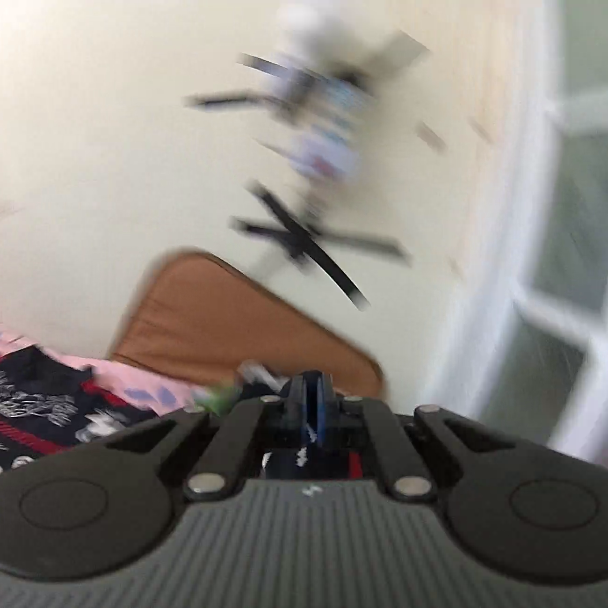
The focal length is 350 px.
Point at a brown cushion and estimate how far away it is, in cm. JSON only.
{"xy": [201, 319], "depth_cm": 47.4}
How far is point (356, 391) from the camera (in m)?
0.502
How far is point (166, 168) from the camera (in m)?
0.436
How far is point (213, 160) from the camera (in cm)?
44.1
